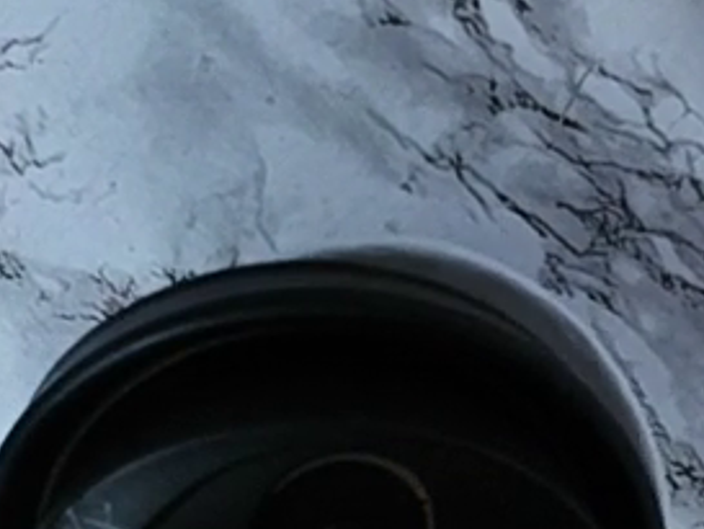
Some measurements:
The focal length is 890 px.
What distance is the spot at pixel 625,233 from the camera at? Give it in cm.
23.5 centimeters
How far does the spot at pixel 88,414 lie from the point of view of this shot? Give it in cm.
9.3 centimeters
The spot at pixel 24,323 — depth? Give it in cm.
21.5 centimeters
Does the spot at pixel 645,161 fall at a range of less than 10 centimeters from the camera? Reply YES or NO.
NO
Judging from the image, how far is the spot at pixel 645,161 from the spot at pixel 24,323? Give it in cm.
17.1 centimeters
